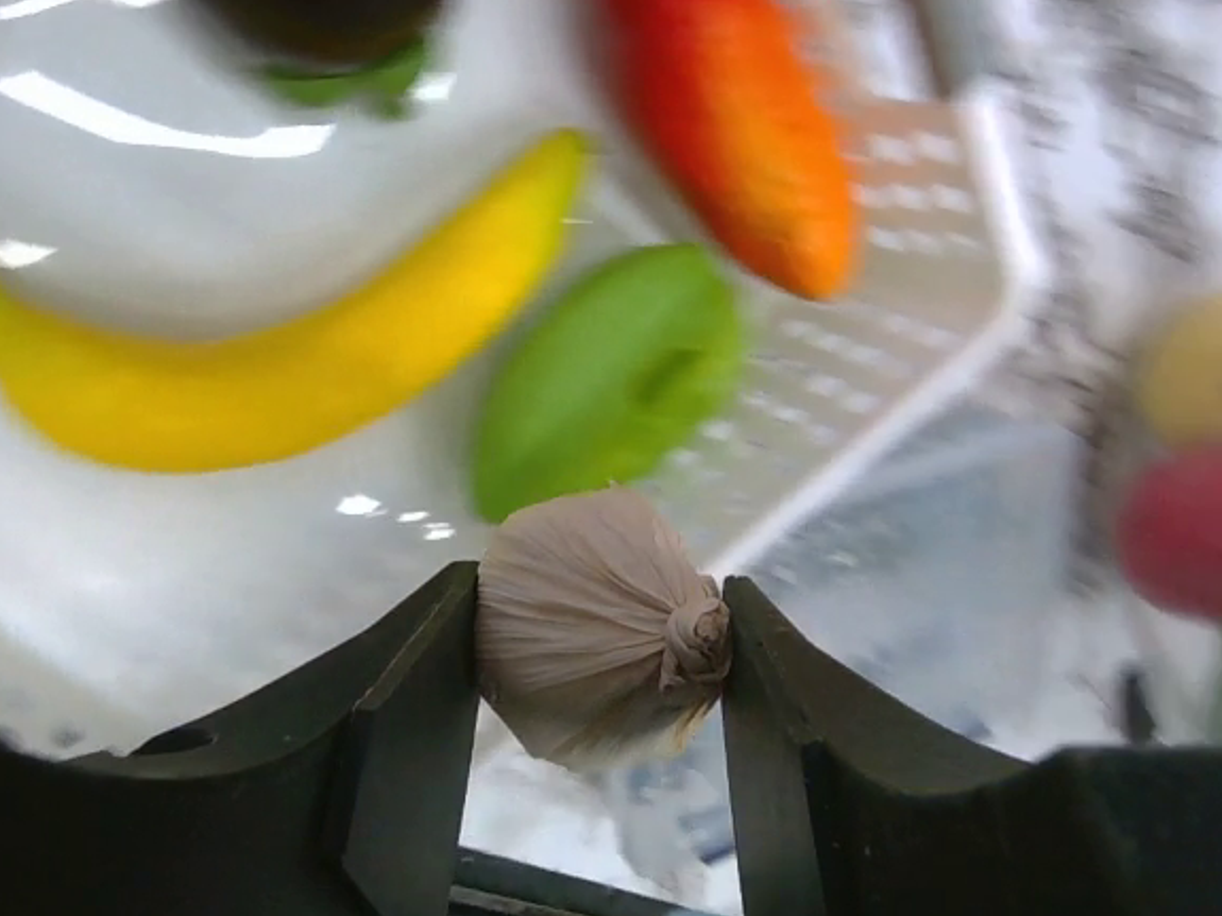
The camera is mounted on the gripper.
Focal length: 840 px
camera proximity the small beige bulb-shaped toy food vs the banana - the small beige bulb-shaped toy food
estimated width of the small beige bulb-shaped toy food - 38 mm
